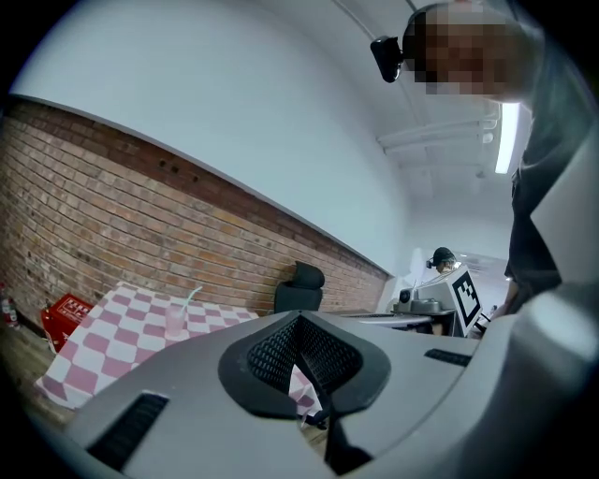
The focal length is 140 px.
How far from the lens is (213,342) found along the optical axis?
5.8 cm

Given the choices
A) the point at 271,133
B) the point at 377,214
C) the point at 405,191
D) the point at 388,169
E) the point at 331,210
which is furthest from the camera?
the point at 405,191

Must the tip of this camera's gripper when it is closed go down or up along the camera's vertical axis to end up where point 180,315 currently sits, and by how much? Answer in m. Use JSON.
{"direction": "down", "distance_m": 0.227}

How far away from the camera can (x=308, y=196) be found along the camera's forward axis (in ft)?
2.809

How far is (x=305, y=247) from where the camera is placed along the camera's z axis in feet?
3.531

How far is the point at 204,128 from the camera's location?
46.3 centimetres

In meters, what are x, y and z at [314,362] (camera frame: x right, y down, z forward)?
(0.010, 0.084, 0.078)

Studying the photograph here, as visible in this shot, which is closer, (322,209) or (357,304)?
(322,209)

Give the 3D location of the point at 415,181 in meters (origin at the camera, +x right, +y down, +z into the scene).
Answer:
(2.060, -1.053, 2.000)

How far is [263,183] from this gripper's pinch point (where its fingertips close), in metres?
0.687

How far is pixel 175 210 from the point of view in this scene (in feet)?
1.825

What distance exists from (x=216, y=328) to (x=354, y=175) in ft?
4.658

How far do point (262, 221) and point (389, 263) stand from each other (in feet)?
6.496

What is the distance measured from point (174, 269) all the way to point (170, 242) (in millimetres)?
141

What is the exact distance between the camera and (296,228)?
1.002 meters

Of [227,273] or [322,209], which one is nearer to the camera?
[227,273]

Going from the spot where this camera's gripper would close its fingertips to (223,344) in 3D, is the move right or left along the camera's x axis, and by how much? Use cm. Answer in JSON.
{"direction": "left", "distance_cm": 4.8}

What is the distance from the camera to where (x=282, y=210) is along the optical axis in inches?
33.36

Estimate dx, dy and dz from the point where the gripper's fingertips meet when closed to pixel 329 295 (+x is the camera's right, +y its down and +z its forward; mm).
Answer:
(296, 501, 1233)

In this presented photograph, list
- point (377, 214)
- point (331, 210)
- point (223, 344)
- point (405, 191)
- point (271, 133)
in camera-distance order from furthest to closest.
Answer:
point (405, 191) → point (377, 214) → point (331, 210) → point (271, 133) → point (223, 344)

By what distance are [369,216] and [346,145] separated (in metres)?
0.715

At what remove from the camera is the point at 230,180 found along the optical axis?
24.39 inches

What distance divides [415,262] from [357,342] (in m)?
2.975

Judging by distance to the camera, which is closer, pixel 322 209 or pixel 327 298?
pixel 322 209

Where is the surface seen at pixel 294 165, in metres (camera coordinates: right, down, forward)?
(-0.030, -0.437, 0.767)

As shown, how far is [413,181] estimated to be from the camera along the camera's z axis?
204.4 centimetres

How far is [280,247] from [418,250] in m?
2.612
